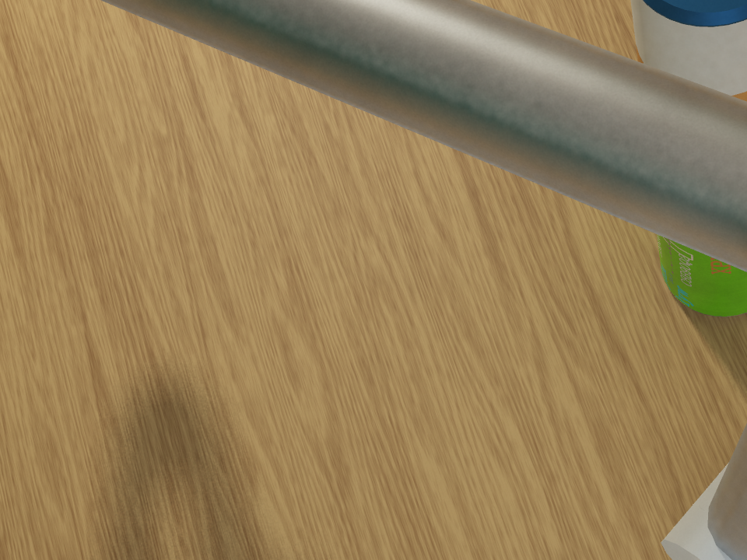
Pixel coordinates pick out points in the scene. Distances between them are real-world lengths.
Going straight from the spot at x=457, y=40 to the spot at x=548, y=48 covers three centimetres.
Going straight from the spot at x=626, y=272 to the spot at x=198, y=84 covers thirty-two centimetres.
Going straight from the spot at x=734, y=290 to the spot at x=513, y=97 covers fifty-two centimetres.
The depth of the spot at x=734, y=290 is one hundred two centimetres.
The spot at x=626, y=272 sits one hundred eight centimetres from the camera.
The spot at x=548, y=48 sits fifty-three centimetres from the camera.
